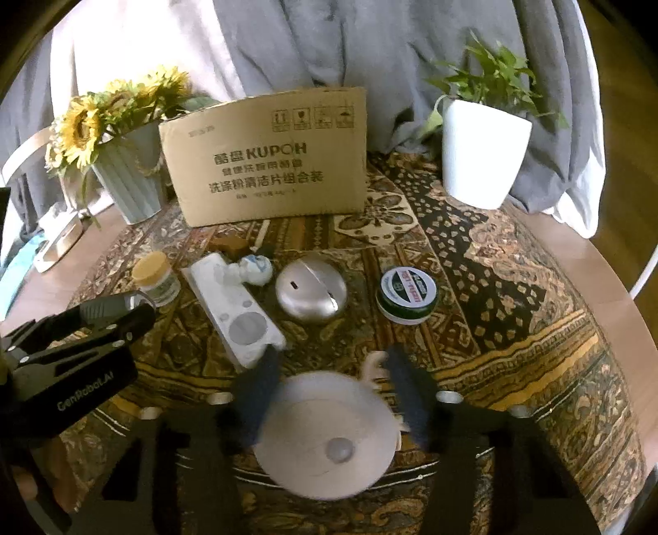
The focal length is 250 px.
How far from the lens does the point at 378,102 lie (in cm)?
33.3

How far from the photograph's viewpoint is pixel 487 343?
0.542 ft

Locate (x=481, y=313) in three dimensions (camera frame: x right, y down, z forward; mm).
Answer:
(125, 26, 187)

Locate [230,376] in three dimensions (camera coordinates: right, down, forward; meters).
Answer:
(-0.071, 0.064, 0.156)

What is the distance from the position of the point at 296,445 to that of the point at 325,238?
0.678 feet

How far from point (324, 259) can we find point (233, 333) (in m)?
0.112

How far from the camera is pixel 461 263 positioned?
9.17 inches

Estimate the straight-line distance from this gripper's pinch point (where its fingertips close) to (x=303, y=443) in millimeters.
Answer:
50

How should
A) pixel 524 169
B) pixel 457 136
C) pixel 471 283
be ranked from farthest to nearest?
pixel 524 169 → pixel 457 136 → pixel 471 283

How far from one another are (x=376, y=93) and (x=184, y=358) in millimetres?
437

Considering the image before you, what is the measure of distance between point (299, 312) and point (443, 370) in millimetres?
109

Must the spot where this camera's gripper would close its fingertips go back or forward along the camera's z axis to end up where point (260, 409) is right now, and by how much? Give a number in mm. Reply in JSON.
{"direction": "back", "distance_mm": 47}

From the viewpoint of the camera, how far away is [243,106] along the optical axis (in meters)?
0.194

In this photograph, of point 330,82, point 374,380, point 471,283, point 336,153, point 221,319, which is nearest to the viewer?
point 374,380

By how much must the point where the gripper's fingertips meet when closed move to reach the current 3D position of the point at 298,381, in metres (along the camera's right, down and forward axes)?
(-0.020, 0.018, 0.002)

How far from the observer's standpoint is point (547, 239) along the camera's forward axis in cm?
26.6

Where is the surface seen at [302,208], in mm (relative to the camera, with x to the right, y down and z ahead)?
(-35, -87, 287)

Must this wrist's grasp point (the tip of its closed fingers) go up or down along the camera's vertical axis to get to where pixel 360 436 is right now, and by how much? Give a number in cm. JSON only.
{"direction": "down", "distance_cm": 3.7}

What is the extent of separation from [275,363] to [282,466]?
0.177ft

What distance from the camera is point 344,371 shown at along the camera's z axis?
0.160 m

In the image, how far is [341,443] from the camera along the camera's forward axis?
0.101 m

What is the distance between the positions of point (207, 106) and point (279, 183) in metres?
0.249

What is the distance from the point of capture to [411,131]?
16.00 inches

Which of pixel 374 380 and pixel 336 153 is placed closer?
pixel 374 380

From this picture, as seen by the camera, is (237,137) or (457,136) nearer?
(237,137)

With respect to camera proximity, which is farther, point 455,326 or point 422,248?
point 422,248

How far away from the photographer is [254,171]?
24.8 centimetres
